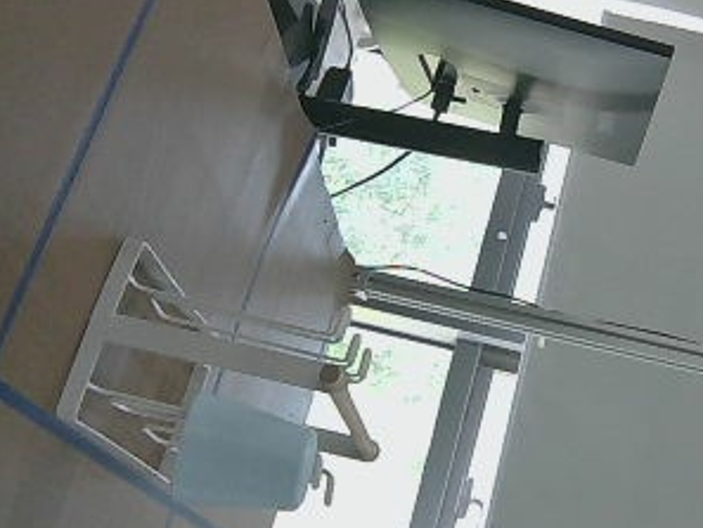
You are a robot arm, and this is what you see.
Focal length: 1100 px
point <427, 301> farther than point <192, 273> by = 0.53 meters.
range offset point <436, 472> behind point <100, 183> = 2.03 meters.
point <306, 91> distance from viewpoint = 1.32 meters.
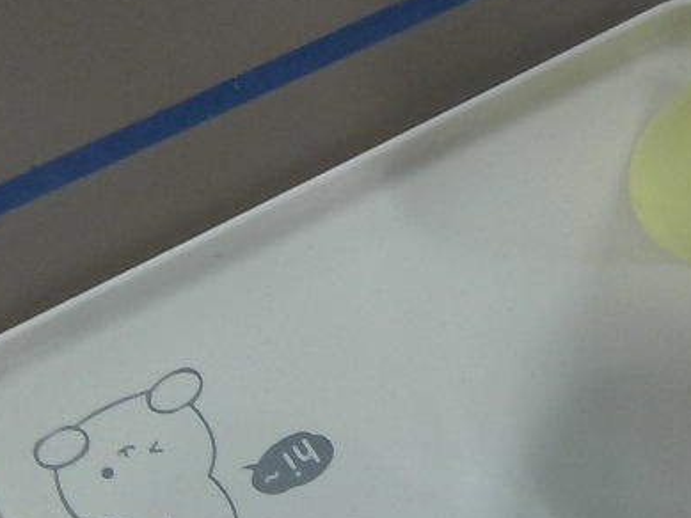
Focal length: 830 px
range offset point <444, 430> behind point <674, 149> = 0.05 meters.
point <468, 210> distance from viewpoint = 0.27 meters.
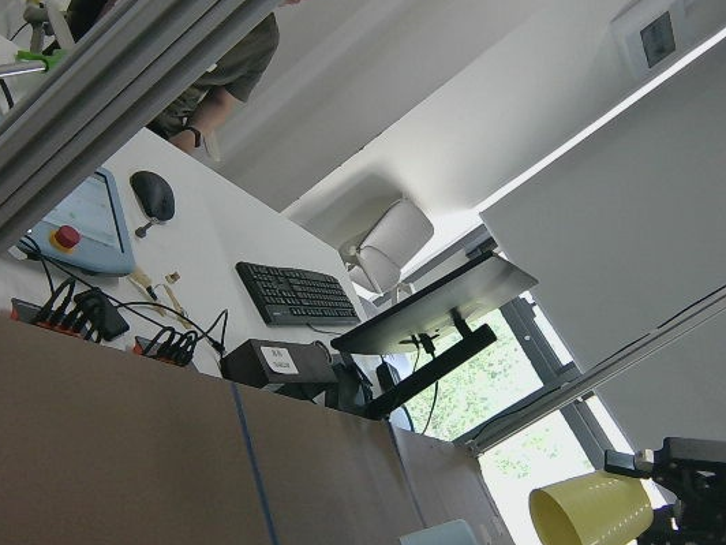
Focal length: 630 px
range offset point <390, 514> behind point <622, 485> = 0.39 meters.
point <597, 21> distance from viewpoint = 2.34 meters.
